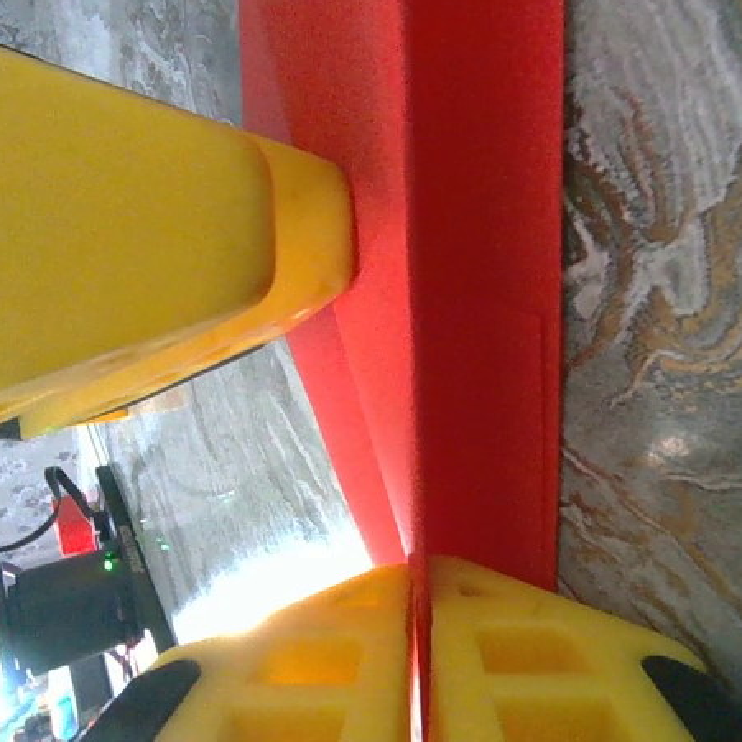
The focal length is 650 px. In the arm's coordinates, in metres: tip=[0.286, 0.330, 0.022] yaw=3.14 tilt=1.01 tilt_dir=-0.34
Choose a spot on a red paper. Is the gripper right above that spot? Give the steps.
Red paper: at (479, 199)
Where the gripper would land: (474, 572)
Gap right in the picture ≈ 0.010 m
Gap up in the picture ≈ 0.055 m
Picture right, in the arm's axes = (cos(yaw), sin(yaw)) = (cos(3.14), sin(3.14)) = (-1.000, 0.002)
Picture up, in the arm's axes = (-sin(yaw), cos(yaw)) = (-0.002, -1.000)
Move = gap right * picture right + gap up * picture up = 0.010 * (-1.000, 0.002) + 0.055 * (-0.002, -1.000) = (-0.010, -0.055) m
Target = tip + move = (0.286, 0.330) + (-0.010, -0.055) = (0.276, 0.275) m
Length of the move = sqrt((-0.010)^2 + (-0.055)^2) = 0.056 m
Lined up (within 0.02 m)? 0.056 >= 0.02, so no
